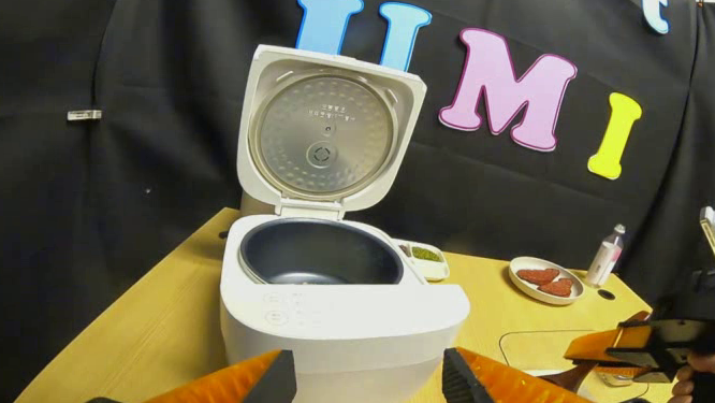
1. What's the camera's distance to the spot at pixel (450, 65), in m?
0.749 m
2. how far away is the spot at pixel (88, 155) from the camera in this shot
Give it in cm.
67.1 cm
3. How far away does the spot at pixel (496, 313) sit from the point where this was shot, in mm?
590 mm
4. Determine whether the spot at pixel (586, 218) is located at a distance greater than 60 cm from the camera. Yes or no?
Yes
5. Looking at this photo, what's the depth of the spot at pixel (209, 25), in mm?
679 mm
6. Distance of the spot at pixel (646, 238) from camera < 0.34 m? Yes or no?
No
